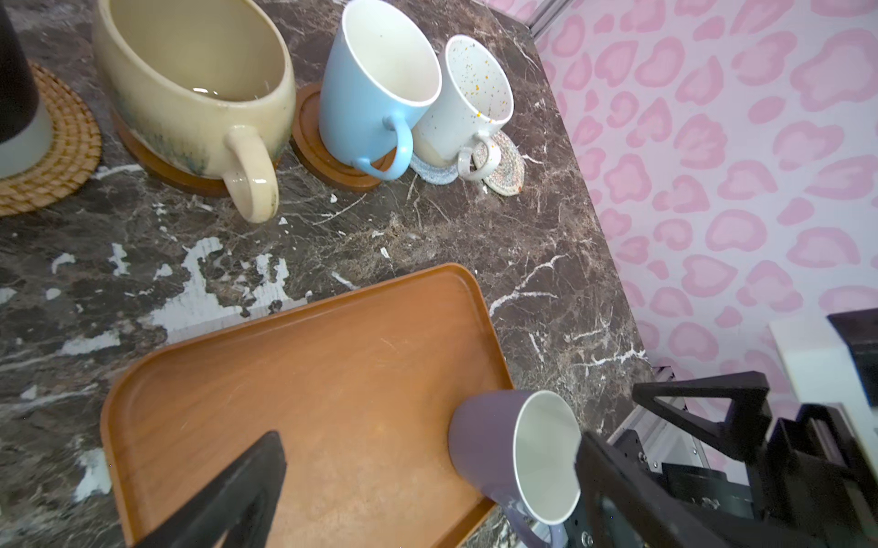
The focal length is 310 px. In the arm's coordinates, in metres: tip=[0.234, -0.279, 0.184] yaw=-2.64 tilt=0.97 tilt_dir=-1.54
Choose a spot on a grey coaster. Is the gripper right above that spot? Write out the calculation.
Grey coaster: pixel (437, 176)
Going straight down, the gripper lands at: (295, 420)
Gap right in the picture ≈ 0.124 m
Gap up in the picture ≈ 0.249 m
Picture right, in the arm's axes = (cos(yaw), sin(yaw)) = (cos(-2.64), sin(-2.64)) = (-0.877, -0.481)
Picture up, in the arm's axes = (-sin(yaw), cos(yaw)) = (0.481, -0.877)
Move = gap right × picture right + gap up × picture up = 0.124 × (-0.877, -0.481) + 0.249 × (0.481, -0.877) = (0.011, -0.278) m
Goal = tip + move = (0.234, -0.279) + (0.011, -0.278) = (0.245, -0.557) m
Length of the move = √(0.011² + (-0.278)²) = 0.278 m
Lined up (within 0.02 m)? 0.278 ≥ 0.02, so no
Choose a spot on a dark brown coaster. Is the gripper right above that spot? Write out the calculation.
Dark brown coaster: pixel (339, 176)
Going straight down, the gripper lands at: (295, 420)
Gap right in the picture ≈ 0.009 m
Gap up in the picture ≈ 0.199 m
Picture right, in the arm's axes = (cos(yaw), sin(yaw)) = (cos(-2.64), sin(-2.64)) = (-0.877, -0.481)
Picture up, in the arm's axes = (-sin(yaw), cos(yaw)) = (0.481, -0.877)
Move = gap right × picture right + gap up × picture up = 0.009 × (-0.877, -0.481) + 0.199 × (0.481, -0.877) = (0.088, -0.179) m
Goal = tip + move = (0.234, -0.279) + (0.088, -0.179) = (0.322, -0.458) m
Length of the move = √(0.088² + (-0.179)²) = 0.199 m
Lined up (within 0.02 m)? 0.199 ≥ 0.02, so no
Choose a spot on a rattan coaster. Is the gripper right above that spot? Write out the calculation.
Rattan coaster: pixel (62, 172)
Going straight down, the gripper lands at: (295, 420)
Gap right in the picture ≈ -0.159 m
Gap up in the picture ≈ 0.139 m
Picture right, in the arm's axes = (cos(yaw), sin(yaw)) = (cos(-2.64), sin(-2.64)) = (-0.877, -0.481)
Picture up, in the arm's axes = (-sin(yaw), cos(yaw)) = (0.481, -0.877)
Move = gap right × picture right + gap up × picture up = -0.159 × (-0.877, -0.481) + 0.139 × (0.481, -0.877) = (0.206, -0.045) m
Goal = tip + move = (0.234, -0.279) + (0.206, -0.045) = (0.440, -0.324) m
Length of the move = √(0.206² + (-0.045)²) = 0.211 m
Lined up (within 0.02 m)? 0.211 ≥ 0.02, so no
